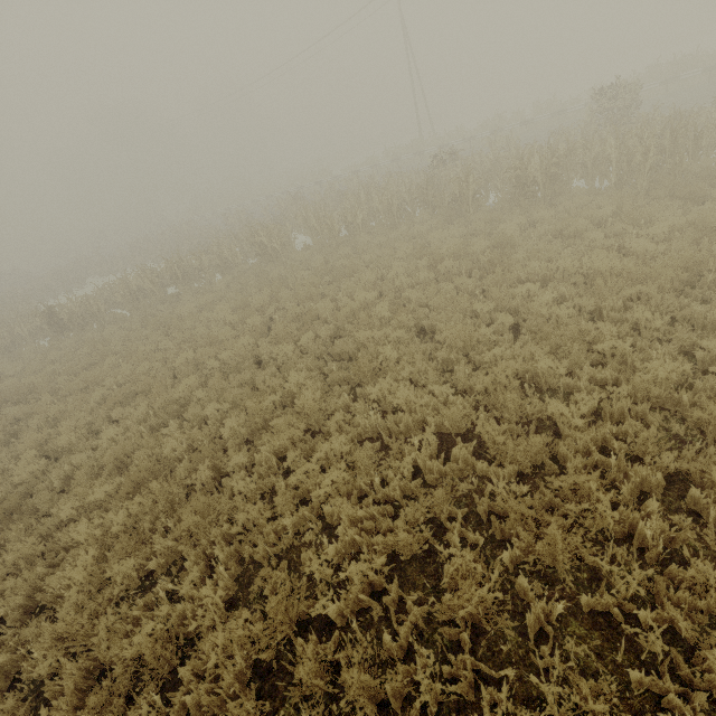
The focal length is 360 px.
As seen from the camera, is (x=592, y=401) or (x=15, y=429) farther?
(x=15, y=429)

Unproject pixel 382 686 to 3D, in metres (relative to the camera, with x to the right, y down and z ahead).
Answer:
(0.22, 2.96, 3.23)

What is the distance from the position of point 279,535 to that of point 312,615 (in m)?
1.43

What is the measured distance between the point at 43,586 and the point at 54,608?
36cm

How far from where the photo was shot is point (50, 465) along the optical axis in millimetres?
7863

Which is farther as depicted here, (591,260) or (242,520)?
(591,260)

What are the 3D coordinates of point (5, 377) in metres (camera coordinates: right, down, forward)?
(-14.17, 0.79, 14.38)

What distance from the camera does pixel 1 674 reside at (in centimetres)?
452

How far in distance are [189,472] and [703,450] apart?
24.7ft

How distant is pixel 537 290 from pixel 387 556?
626cm

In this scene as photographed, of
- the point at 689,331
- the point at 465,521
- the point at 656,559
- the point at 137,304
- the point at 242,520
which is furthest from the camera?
the point at 137,304

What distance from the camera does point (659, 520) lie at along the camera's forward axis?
11.6 feet

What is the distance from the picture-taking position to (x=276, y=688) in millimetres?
3721

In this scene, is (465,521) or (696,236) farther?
(696,236)

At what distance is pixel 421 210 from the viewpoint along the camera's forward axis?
15781 millimetres

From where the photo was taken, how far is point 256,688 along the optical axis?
12.4 ft

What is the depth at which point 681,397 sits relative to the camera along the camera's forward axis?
483cm

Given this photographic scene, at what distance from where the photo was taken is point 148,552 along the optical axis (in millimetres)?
5301

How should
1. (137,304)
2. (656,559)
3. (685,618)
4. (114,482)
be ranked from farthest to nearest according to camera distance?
(137,304) → (114,482) → (656,559) → (685,618)

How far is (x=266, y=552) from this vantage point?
4.96 m
